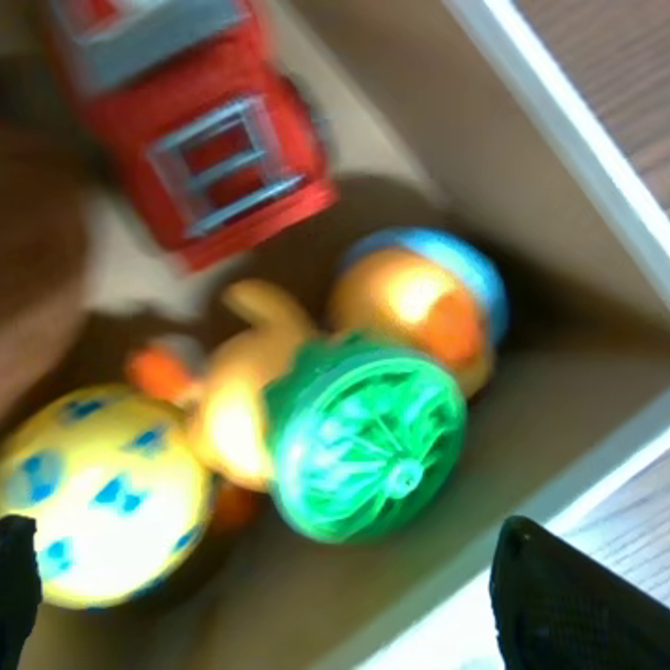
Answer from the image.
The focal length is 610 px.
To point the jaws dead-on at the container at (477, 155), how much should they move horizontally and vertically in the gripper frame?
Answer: right by 6.0 cm, then up by 4.4 cm
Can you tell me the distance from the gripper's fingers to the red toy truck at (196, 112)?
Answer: 11.1 cm
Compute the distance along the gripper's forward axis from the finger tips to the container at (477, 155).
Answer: 9.7 cm
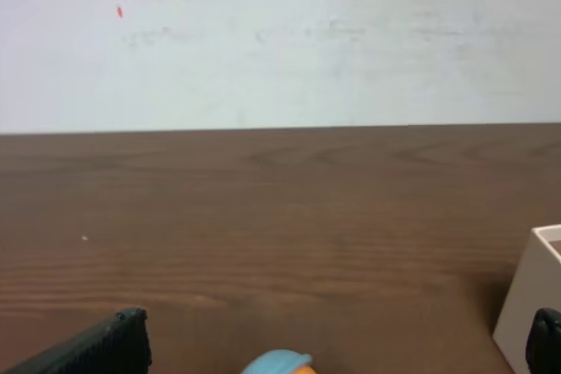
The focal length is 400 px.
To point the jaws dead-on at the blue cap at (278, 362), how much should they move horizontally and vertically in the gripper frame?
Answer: left by 2.9 cm, then down by 10.7 cm
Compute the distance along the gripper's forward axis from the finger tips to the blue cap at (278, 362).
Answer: 8.1 cm
